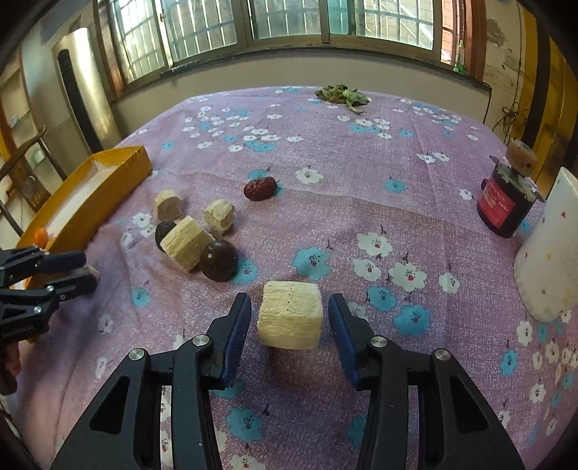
**What's the distance to the flowered purple cloth at (361,163) from the camera position? Reply in plain English.**
The camera is 22.1 cm from the flowered purple cloth at (361,163).

**Of the two, the pale cube-like chunk at (290,315) and point (123,178), which is closest to the camera? Reply in plain English.**
The pale cube-like chunk at (290,315) is in front.

**Is the gap between the camera and the red date at (260,189) smaller than 37 cm?**
Yes

**Of the two, point (266,330) and point (353,158), which one is farther back? Reply in plain English.**
Point (353,158) is the farther one.

**Report the depth value at point (451,324). Reply in plain English.**
The depth is 10.7 cm.

